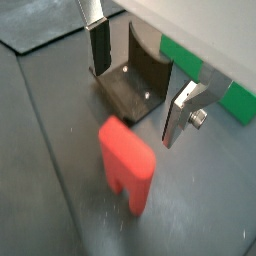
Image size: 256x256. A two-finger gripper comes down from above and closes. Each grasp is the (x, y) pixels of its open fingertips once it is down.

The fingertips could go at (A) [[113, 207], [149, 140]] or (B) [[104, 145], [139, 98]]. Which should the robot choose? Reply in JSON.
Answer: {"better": "A", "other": "finger_hits_object"}

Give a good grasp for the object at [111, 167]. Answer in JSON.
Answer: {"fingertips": [[92, 148], [164, 176]]}

